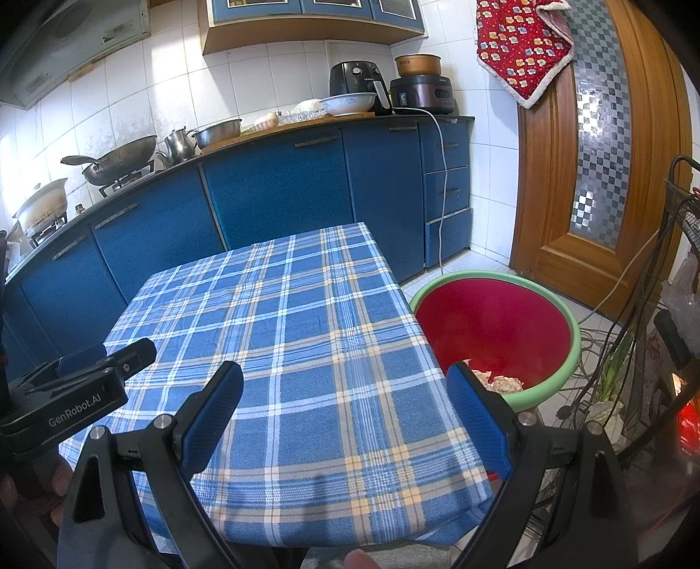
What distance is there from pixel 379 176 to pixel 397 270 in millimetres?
453

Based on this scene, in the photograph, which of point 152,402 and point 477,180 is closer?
point 152,402

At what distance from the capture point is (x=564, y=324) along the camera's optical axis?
279 millimetres

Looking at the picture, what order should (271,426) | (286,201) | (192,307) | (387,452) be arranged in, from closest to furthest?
1. (387,452)
2. (271,426)
3. (192,307)
4. (286,201)

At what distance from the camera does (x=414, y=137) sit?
0.957 m

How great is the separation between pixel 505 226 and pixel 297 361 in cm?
136.4

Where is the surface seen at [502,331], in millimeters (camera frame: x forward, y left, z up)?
(419, -277, -76)

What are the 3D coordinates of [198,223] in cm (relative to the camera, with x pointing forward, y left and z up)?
(68.1, 43.3, 19.2)

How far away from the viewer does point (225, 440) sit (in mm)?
206

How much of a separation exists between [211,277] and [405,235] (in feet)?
2.901

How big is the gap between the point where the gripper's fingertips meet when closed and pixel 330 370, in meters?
0.143

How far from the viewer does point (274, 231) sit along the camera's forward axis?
827 mm

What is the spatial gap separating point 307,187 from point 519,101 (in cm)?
92.3

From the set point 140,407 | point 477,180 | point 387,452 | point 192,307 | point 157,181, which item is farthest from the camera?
point 477,180

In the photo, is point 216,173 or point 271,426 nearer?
point 271,426

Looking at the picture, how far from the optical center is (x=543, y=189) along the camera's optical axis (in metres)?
0.888

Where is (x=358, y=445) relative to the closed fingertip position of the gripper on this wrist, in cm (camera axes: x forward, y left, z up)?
(6.3, -0.8, -9.1)

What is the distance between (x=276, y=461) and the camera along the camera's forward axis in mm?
188

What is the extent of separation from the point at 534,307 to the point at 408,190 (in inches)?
33.03

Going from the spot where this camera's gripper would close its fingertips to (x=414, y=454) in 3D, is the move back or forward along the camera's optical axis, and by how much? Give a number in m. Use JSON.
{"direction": "forward", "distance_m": 0.047}

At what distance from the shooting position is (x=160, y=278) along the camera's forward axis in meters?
0.549

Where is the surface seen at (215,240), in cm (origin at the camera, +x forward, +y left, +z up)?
(73.3, 39.9, 14.6)

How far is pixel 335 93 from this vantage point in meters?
0.985

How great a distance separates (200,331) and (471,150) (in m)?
1.435

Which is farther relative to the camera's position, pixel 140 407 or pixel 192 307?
pixel 192 307

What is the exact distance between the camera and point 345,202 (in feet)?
3.038

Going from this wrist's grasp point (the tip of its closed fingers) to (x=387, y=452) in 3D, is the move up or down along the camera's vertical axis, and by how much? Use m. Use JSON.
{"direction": "down", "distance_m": 0.093}
